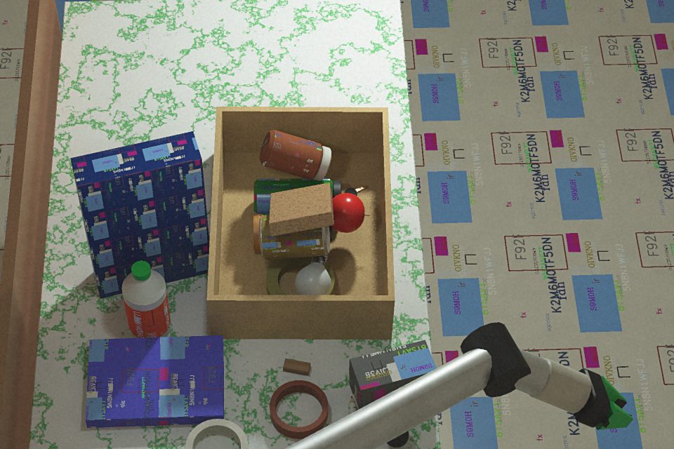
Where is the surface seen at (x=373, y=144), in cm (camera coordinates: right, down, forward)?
(6.6, -14.4, 275.6)

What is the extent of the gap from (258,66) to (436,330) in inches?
36.95

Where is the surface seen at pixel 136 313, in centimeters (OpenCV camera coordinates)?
(-32.1, 14.4, 246.9)

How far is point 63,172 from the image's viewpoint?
2.745 metres

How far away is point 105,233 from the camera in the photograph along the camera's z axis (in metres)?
2.448

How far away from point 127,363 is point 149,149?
0.364m

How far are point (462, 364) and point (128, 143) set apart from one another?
988mm

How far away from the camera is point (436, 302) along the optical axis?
360.7 cm

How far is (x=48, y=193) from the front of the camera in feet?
9.316

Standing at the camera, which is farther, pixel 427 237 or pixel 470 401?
pixel 427 237

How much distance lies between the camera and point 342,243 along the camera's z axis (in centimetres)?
266.3

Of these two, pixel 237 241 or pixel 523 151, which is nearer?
pixel 237 241

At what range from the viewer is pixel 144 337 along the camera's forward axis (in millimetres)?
2524

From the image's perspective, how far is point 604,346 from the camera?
11.625 feet

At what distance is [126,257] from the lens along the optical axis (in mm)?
2517

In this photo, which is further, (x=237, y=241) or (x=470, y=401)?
(x=470, y=401)

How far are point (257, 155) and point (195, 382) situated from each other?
48.7 centimetres
